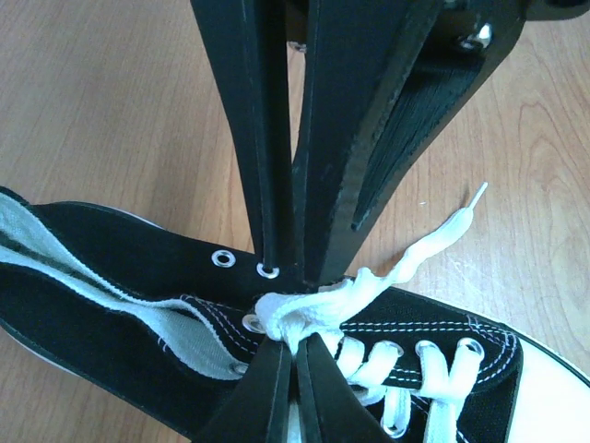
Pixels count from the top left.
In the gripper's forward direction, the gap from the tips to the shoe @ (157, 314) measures 20 mm.
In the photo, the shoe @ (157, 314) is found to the left of the gripper.
